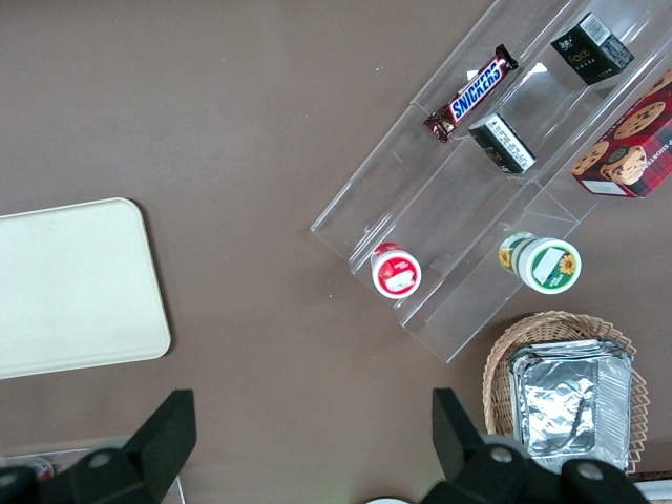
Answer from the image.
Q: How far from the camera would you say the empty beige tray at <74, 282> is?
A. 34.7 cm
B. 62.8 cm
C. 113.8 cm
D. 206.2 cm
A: B
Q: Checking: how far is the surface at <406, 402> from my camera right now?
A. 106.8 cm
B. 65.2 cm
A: B
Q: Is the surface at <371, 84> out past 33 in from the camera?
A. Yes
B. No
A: B
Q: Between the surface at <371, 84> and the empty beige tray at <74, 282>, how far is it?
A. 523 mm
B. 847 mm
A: A
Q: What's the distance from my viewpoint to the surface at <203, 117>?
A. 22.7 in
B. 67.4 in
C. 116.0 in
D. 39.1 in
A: A
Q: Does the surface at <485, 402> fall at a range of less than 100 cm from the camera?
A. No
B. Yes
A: B
